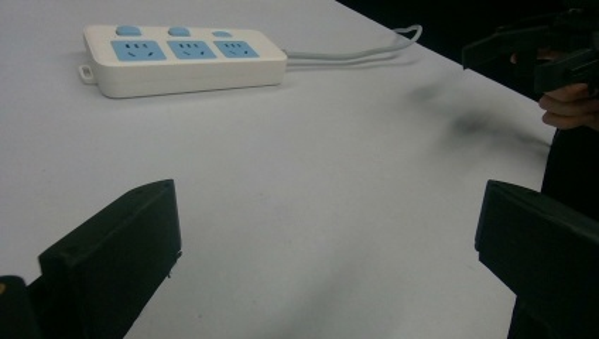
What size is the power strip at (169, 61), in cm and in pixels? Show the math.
Actual size ~ 16.1 cm
Opposite edges: (91, 61), (286, 61)
Apparent size = 286 - 91 = 195 px
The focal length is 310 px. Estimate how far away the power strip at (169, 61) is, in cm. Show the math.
Distance = focal length * actual size / apparent size = 310 * 16.1 / 195 = 25.6 cm
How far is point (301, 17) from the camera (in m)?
0.491
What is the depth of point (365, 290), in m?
0.177
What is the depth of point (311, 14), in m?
0.512
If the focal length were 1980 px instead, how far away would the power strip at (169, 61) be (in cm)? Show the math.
Distance = focal length * actual size / apparent size = 1980 * 16.1 / 195 = 163.5 cm
